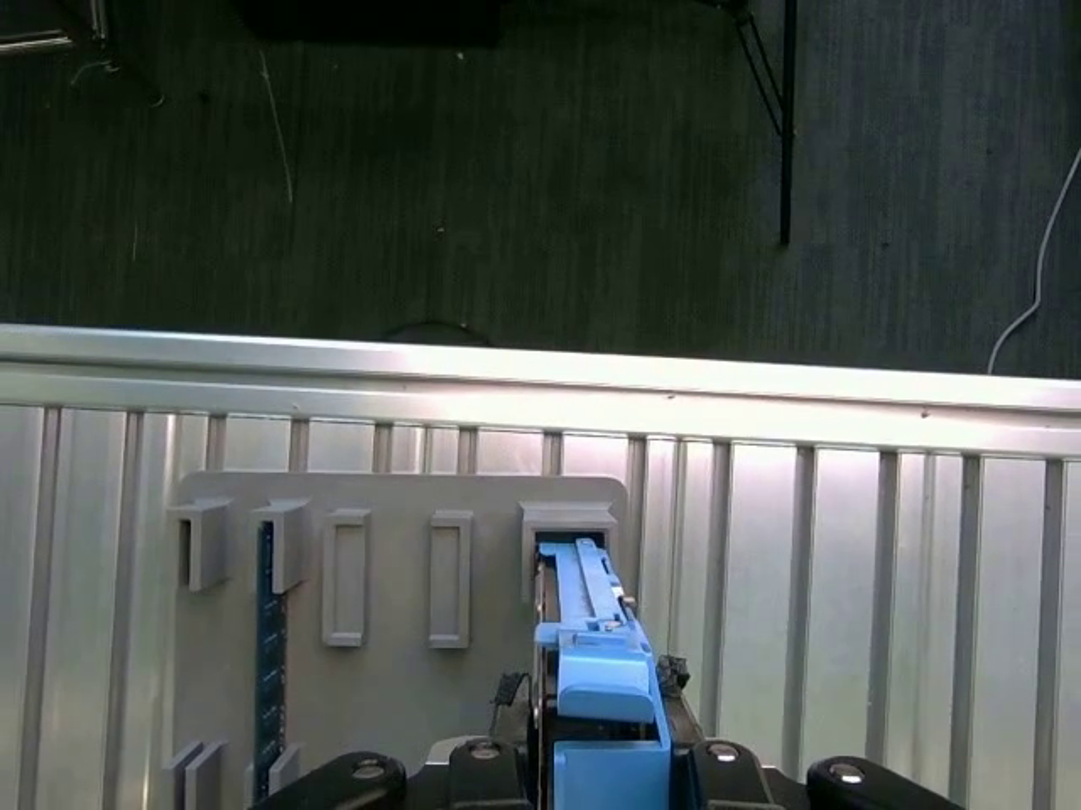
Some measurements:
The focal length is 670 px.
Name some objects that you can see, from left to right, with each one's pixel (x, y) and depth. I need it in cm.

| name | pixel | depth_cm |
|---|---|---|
| black metal stand | [97, 39] | 97.6 |
| dark blue circuit board | [269, 741] | 28.7 |
| black metal stand | [779, 103] | 100.7 |

